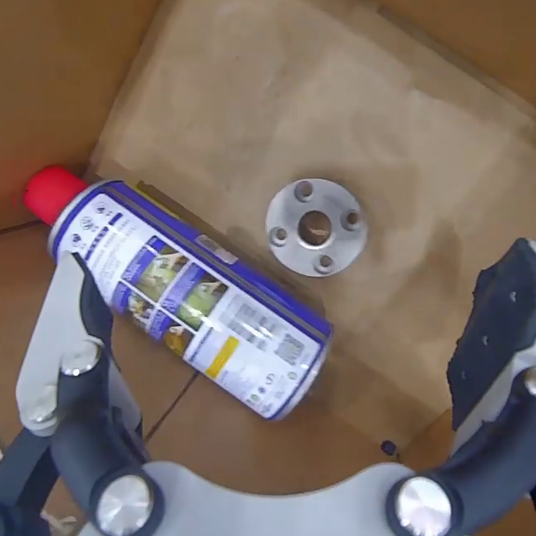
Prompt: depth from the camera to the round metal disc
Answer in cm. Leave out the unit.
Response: 22.4

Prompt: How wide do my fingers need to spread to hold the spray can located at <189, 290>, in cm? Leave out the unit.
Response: 6.0

